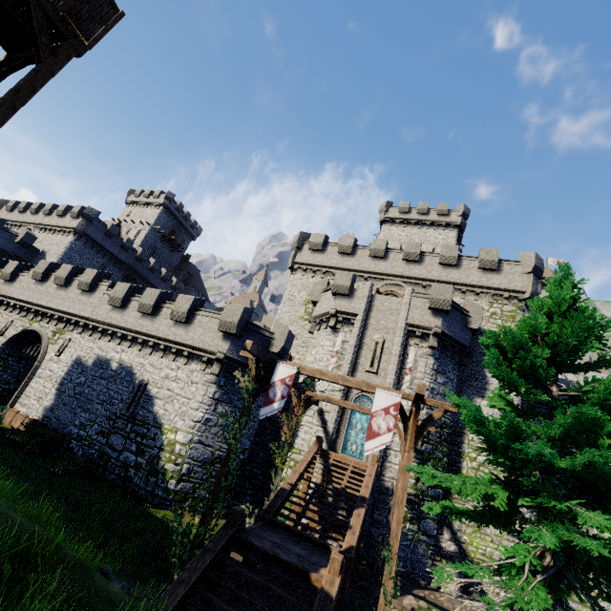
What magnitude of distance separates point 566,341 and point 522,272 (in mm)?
19976

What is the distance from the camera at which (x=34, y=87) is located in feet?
28.7

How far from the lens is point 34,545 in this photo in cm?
446

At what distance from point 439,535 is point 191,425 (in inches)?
615

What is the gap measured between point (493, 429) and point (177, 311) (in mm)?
18918

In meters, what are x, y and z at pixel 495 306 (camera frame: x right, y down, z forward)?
(14.76, 0.11, 23.80)

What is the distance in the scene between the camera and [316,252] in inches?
1184

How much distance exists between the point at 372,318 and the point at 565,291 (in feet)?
46.4

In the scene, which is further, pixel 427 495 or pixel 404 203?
pixel 404 203

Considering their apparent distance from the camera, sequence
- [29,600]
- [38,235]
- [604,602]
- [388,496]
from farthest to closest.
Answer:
1. [38,235]
2. [604,602]
3. [388,496]
4. [29,600]

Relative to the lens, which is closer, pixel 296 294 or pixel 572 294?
pixel 572 294

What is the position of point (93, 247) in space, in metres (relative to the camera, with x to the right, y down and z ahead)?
(-29.18, -7.93, 41.97)

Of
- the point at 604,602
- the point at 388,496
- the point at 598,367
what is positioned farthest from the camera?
the point at 604,602

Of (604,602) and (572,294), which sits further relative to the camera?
(604,602)

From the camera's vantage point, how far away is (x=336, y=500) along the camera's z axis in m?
12.5

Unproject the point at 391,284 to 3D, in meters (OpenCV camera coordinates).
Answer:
(7.62, -1.81, 26.94)

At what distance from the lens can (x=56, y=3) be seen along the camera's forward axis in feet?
29.2

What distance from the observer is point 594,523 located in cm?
473

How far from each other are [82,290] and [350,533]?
83.5 feet

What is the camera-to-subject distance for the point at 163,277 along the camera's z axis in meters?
53.1

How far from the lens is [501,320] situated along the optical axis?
2322 centimetres

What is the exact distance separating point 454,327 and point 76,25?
23.2 metres

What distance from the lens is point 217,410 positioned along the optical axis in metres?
18.3
